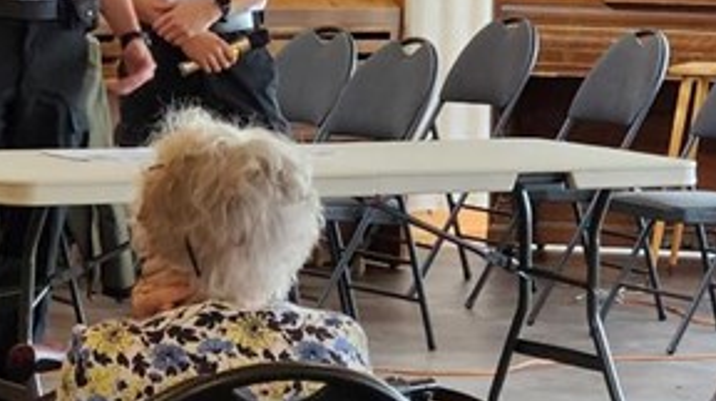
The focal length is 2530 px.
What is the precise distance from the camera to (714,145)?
964 cm

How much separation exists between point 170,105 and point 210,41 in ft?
0.60

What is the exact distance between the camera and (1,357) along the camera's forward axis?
231 inches

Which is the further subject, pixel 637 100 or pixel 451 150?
pixel 637 100

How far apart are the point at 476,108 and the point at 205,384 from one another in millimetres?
8380

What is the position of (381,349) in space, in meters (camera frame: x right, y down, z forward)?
(0.07, 0.45, 7.59)

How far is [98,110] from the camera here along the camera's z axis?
7410 mm

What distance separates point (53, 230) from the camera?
5756 mm

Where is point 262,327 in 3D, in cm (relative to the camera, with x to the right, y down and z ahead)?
(-10, 14, 275)

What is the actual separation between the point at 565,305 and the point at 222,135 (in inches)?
225

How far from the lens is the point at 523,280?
230 inches

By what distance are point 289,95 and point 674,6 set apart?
1738 millimetres

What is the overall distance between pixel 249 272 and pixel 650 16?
683 centimetres

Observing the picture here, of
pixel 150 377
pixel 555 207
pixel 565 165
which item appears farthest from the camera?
pixel 555 207

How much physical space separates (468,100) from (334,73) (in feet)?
1.59

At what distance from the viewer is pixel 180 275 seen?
9.45 feet

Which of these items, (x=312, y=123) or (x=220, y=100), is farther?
(x=312, y=123)

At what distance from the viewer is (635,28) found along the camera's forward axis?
9.48 metres

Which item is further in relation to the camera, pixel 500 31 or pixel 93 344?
pixel 500 31

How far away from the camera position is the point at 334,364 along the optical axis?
2649 millimetres

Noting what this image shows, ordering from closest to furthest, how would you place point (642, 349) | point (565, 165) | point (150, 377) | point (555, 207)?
1. point (150, 377)
2. point (565, 165)
3. point (642, 349)
4. point (555, 207)

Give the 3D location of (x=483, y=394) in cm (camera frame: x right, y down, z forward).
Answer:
(34, 53, 686)

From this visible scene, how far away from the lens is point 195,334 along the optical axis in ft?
8.93
